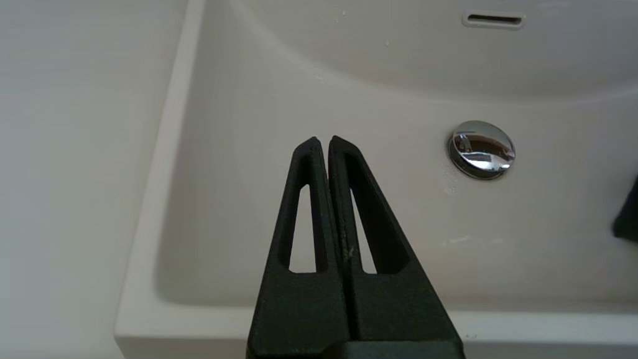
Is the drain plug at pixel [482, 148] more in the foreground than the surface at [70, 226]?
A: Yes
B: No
B
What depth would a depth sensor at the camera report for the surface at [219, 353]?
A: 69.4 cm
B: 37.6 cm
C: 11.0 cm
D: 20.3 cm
D
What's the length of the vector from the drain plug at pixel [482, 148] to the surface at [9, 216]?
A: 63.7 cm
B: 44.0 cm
B
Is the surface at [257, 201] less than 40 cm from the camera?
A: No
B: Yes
B
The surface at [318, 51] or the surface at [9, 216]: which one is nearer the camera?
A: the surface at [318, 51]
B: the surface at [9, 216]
B
